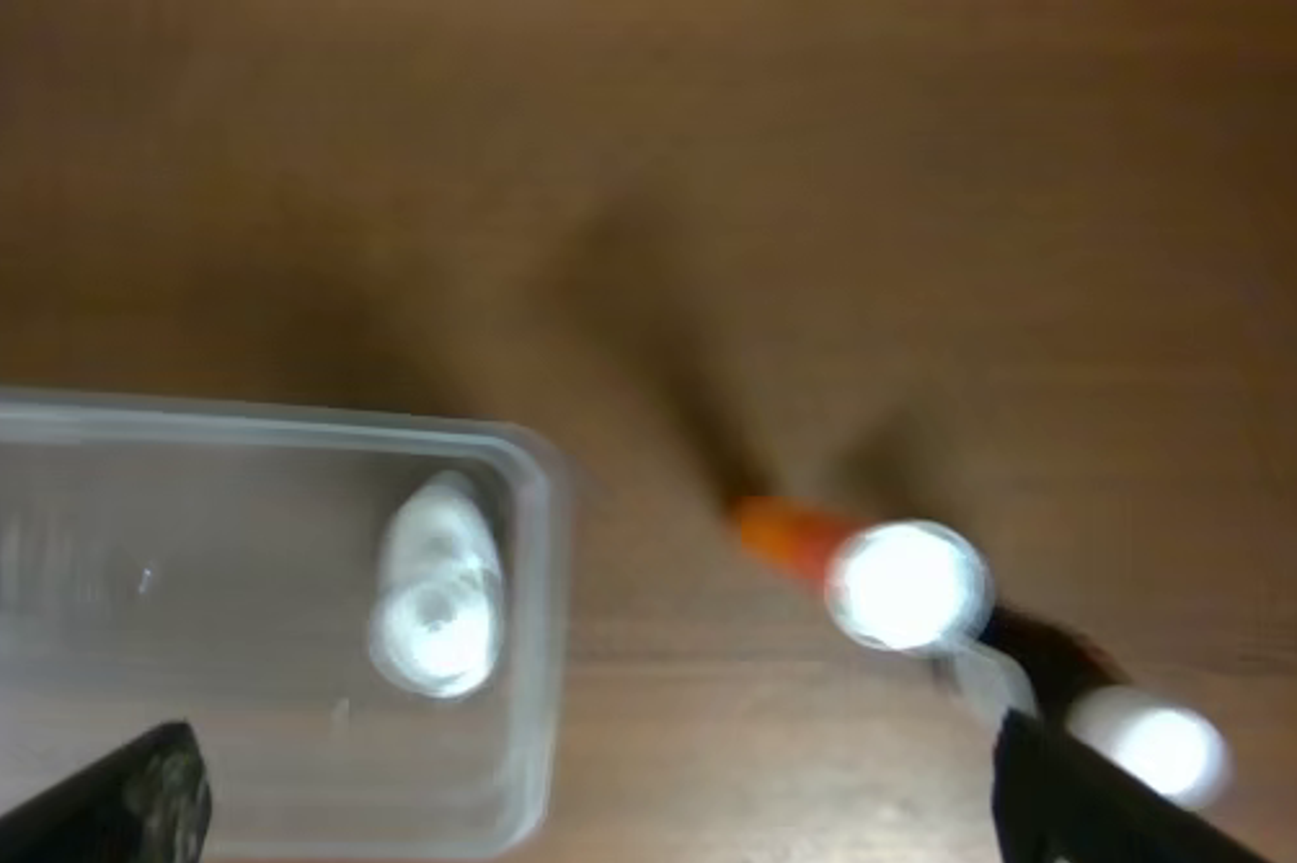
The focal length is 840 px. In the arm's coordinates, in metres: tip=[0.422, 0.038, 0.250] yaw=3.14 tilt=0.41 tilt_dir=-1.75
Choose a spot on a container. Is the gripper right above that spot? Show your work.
Container: at (63, 569)
Spot straight below the gripper: (527, 527)
Offset right in the image ≈ -0.191 m
Offset up in the image ≈ -0.017 m
Image right, in the arm's axes = (cos(yaw), sin(yaw)) = (cos(3.14), sin(3.14)) = (-1.000, 0.002)
Image up, in the arm's axes = (-sin(yaw), cos(yaw)) = (-0.002, -1.000)
Move = offset right * image right + offset up * image up = -0.191 * (-1.000, 0.002) + (-0.017) * (-0.002, -1.000) = (0.191, 0.017) m
Goal = tip + move = (0.422, 0.038) + (0.191, 0.017) = (0.613, 0.055) m
Distance to move = sqrt(0.191^2 + 0.017^2) = 0.192 m
Lined up (within 0.02 m)? 0.192 >= 0.02, so no
